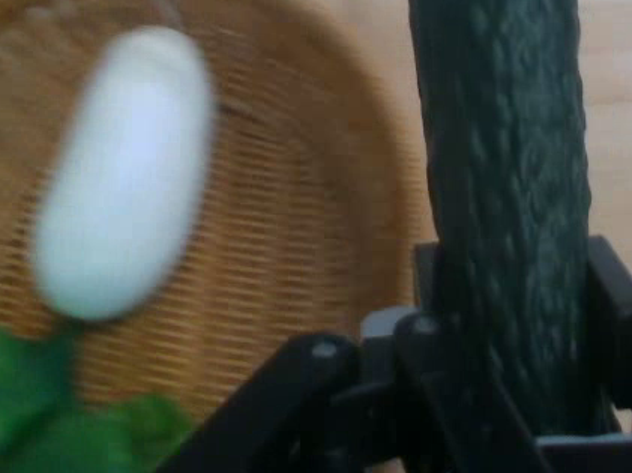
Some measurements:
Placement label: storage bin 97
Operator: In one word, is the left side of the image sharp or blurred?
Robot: Blurred
Operator: The white oval vegetable located at (123, 174) — how wide is it in reality? A rough figure will do.
Robot: 6cm
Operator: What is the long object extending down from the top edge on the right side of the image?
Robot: A dark green cucumber
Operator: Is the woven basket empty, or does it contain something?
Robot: The woven basket contains something.
Operator: Between the cucumber located at (493, 81) and the white oval vegetable located at (123, 174), how far is it? A rough figure will do.
Robot: 25cm
Operator: Depth estimate for the white oval vegetable located at (123, 174), please. A rough figure will do.
Robot: 37cm
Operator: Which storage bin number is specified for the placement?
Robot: Bin 97
